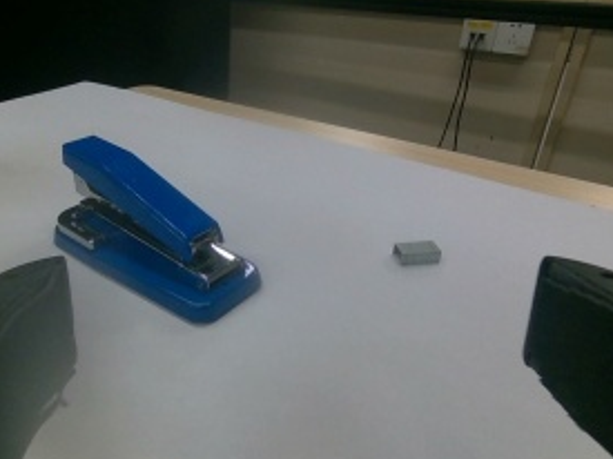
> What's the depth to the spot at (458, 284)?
271 mm
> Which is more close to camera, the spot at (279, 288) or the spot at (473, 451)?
the spot at (473, 451)
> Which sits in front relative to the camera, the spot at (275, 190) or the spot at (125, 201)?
the spot at (125, 201)
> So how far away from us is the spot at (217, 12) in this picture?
1401 mm
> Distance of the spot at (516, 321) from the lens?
246 mm
